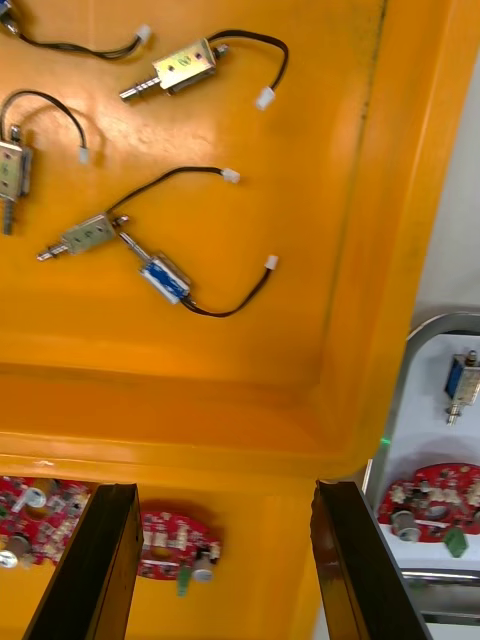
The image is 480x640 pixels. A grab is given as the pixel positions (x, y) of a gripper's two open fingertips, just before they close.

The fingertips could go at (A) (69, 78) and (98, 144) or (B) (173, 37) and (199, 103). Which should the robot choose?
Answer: B

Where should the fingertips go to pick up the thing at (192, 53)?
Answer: [[152, 43], [181, 114]]

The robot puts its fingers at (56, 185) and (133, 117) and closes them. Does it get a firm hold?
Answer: Yes

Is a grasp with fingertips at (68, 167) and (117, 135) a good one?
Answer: Yes

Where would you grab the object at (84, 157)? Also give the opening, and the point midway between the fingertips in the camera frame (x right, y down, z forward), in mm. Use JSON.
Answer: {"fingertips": [[61, 145], [108, 122]], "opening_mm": 29, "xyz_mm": [-80, -98, 216]}

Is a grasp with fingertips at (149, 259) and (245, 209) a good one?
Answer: No

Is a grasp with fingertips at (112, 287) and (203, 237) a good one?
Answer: Yes

